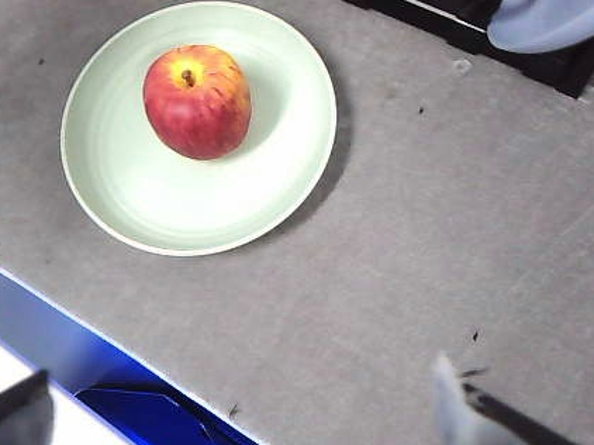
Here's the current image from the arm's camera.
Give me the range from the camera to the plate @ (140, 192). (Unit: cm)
46.2 cm.
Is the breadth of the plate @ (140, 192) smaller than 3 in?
No.
